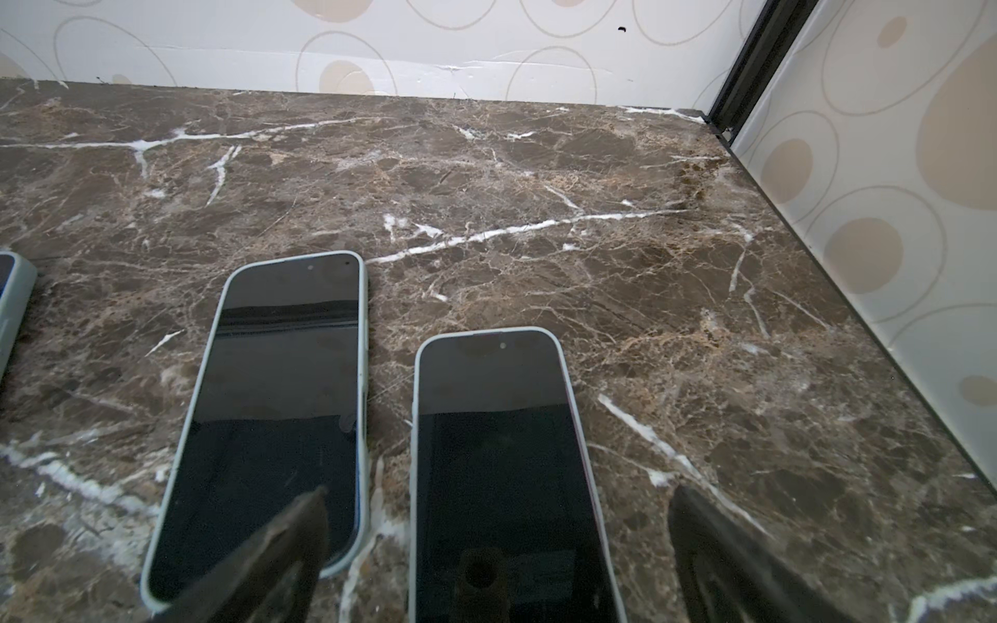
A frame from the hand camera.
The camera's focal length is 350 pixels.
fingertip distance (the phone case seen at (337,565)) = 8 cm
